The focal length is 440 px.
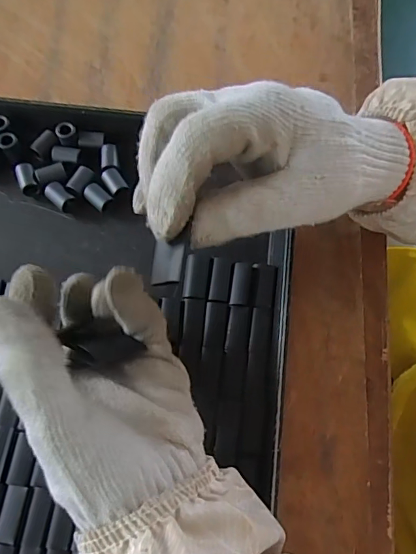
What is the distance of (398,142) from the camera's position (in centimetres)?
24.5

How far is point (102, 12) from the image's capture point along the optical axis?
42.2 cm

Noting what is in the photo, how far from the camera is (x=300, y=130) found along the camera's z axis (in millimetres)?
209

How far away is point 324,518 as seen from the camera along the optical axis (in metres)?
0.255

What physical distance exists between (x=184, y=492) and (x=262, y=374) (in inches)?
4.29

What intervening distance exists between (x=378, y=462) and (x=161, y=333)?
6.82 inches

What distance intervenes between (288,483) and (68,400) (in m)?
0.160

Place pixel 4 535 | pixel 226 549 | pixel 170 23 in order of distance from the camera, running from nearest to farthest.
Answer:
pixel 226 549 → pixel 4 535 → pixel 170 23

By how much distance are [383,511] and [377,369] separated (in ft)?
0.313

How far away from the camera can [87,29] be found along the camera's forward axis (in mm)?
416

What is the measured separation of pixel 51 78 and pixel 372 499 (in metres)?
0.407

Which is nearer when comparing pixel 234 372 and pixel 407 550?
pixel 234 372

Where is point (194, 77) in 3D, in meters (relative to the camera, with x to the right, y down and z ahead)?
(-0.010, -0.165, 0.396)

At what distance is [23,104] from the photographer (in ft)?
1.168

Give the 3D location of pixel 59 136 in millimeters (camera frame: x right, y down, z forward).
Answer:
(-109, -101, 347)

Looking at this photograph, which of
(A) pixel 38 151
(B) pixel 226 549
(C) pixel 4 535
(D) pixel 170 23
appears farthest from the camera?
(D) pixel 170 23

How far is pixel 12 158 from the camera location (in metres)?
0.350

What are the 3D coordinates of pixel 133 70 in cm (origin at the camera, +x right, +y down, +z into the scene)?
(-6.1, -17.0, 39.6)

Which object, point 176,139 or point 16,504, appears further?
point 16,504

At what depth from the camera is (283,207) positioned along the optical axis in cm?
21.2

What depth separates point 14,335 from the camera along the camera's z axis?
172mm

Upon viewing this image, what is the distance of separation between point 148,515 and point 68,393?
60mm

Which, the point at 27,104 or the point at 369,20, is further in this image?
the point at 369,20
